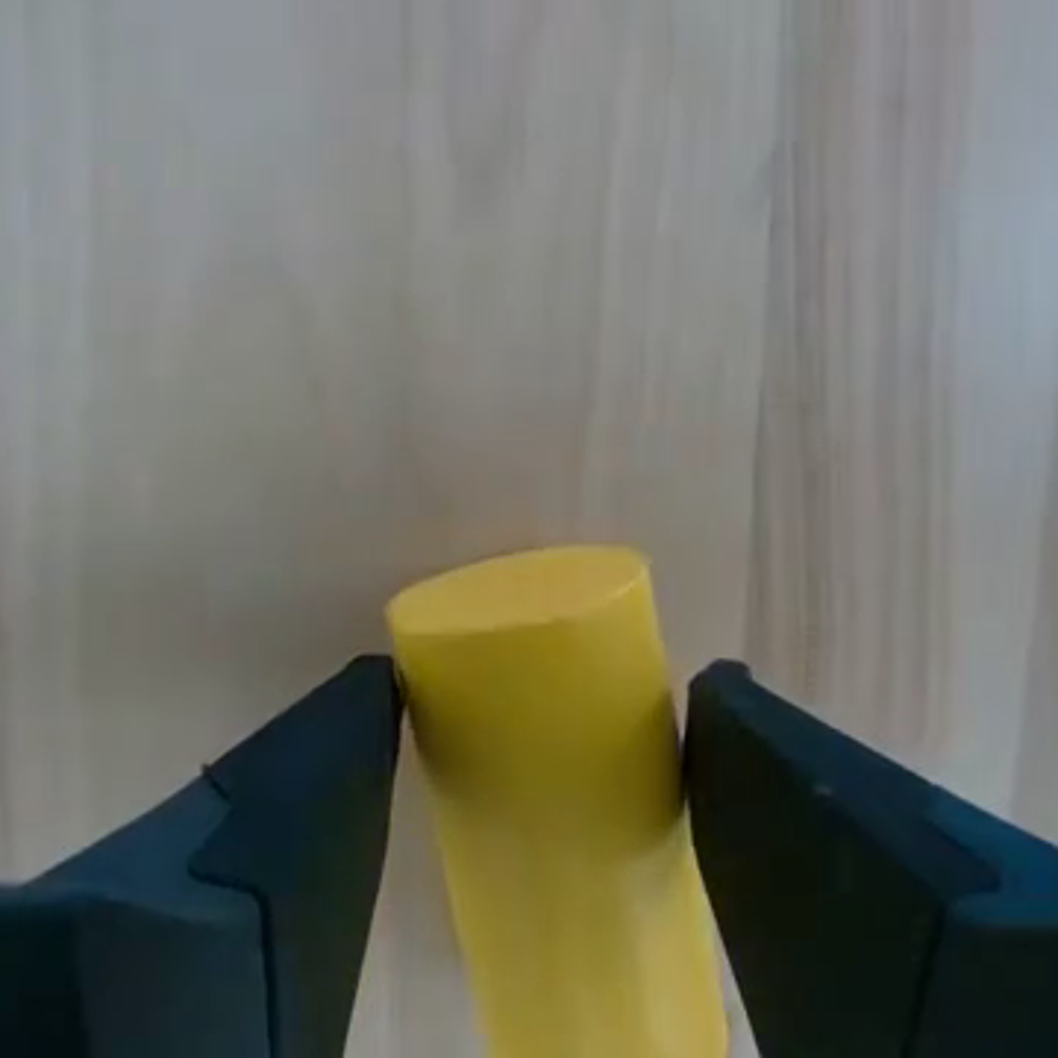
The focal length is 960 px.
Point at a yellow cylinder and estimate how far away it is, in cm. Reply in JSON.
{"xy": [530, 645], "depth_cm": 9.3}
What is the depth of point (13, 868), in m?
0.12
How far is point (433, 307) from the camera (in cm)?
11.9
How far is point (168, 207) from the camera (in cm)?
11.0
